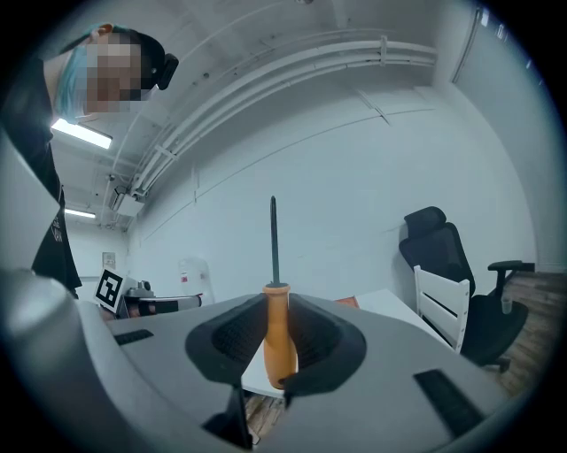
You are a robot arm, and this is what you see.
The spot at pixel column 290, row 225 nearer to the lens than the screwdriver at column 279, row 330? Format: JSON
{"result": false}
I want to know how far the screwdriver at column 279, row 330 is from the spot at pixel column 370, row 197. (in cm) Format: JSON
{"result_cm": 115.1}
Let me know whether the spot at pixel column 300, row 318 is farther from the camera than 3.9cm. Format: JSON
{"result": true}
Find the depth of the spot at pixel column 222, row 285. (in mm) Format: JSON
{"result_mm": 1317}
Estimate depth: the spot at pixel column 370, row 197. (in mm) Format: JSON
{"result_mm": 939}
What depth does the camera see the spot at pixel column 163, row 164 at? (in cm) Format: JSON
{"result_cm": 145.7}
